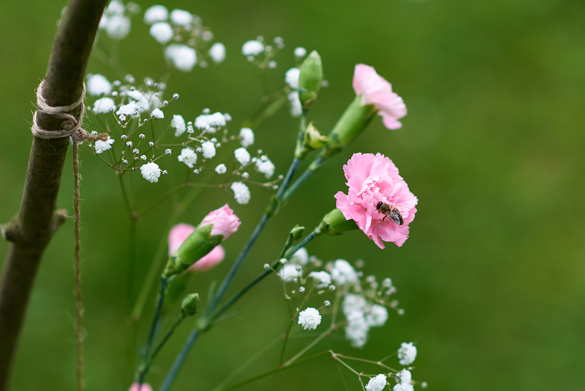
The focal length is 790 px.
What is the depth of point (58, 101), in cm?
28.1
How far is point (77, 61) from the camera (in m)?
0.272
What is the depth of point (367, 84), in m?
0.337
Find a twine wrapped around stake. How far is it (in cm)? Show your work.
Location: (66, 118)
Endpoints: (37, 107), (106, 138)
Span in pixels = √((106 − 37)² + (138 − 107)²) = 76 px
Physical span ≈ 2.7 cm
Depth = focal length × physical span / span in pixels = 790 × 2.7 / 76 = 28.1 cm
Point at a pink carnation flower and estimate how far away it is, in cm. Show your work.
Location: (374, 191)
Endpoints: (356, 153), (397, 245)
Span in pixels = √((397 − 356)² + (245 − 153)²) = 101 px
Physical span ≈ 3.7 cm
Depth = focal length × physical span / span in pixels = 790 × 3.7 / 101 = 28.9 cm
